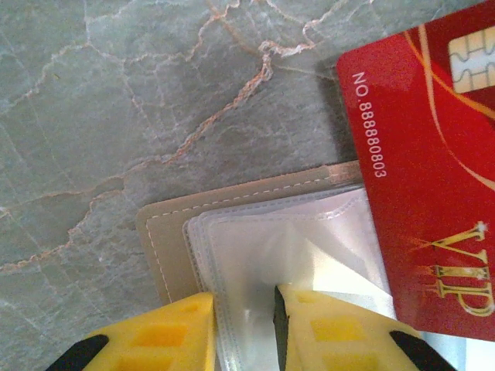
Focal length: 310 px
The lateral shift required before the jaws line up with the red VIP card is 4 cm to the right.
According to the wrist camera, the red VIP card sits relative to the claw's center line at 6 cm up.
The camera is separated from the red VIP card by 7 cm.
